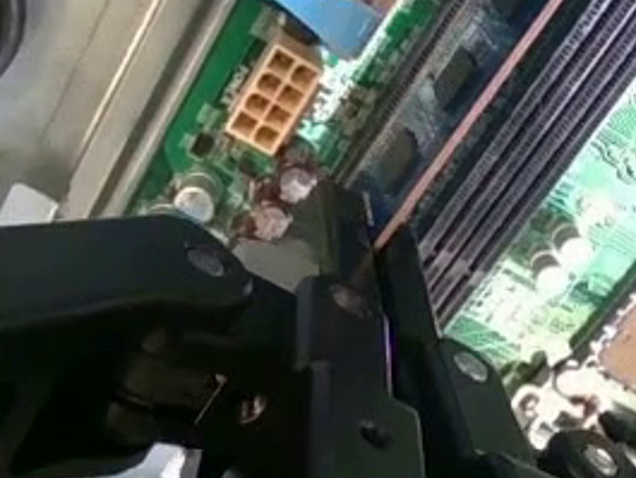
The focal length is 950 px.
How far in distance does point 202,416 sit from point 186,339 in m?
0.01

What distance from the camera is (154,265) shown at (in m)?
0.11

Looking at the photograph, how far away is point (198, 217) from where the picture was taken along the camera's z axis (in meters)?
0.18

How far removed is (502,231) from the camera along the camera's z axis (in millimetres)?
182

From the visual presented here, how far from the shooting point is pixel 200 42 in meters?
0.18

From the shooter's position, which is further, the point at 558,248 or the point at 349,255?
the point at 558,248

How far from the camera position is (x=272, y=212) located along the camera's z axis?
17.3cm

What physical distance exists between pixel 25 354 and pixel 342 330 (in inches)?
1.62

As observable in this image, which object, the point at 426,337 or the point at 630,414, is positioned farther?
the point at 630,414

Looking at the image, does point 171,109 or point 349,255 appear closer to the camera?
point 349,255

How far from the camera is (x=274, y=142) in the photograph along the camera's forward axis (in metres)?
0.17

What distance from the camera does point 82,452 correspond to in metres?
0.10

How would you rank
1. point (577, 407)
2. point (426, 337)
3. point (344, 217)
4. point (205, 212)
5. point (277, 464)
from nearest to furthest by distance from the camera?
point (277, 464) < point (426, 337) < point (344, 217) < point (205, 212) < point (577, 407)

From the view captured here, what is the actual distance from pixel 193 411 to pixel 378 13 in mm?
81

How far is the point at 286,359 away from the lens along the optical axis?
0.11m

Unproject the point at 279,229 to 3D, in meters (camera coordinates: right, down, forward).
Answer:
(-0.007, -0.002, 0.175)

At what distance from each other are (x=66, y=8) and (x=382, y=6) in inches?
2.50

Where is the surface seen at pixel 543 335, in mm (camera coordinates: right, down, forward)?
(47, 20, 198)

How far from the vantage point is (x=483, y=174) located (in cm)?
17.7

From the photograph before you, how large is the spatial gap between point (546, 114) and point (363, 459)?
102 mm

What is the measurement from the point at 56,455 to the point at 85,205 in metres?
0.10

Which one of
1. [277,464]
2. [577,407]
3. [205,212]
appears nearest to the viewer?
[277,464]

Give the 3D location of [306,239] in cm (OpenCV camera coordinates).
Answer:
(-0.2, 0.0, 17.6)
